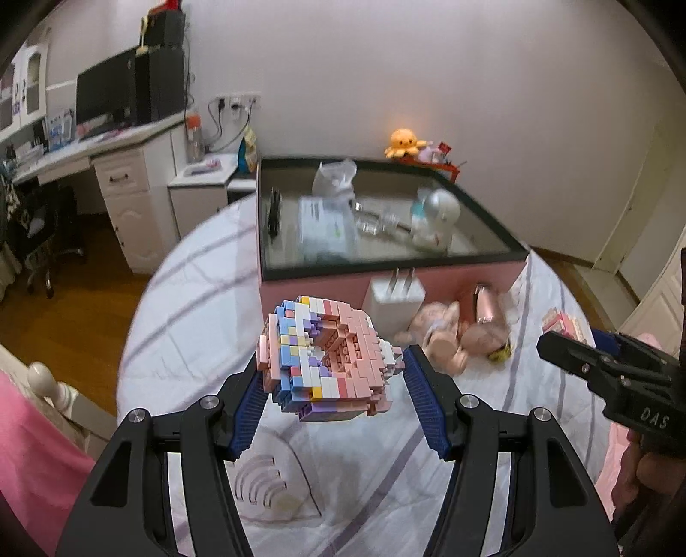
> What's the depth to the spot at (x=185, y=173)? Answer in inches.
41in
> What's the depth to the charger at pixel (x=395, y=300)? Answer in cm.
18cm
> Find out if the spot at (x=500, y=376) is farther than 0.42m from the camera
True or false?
False
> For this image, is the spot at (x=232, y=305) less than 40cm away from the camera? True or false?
True
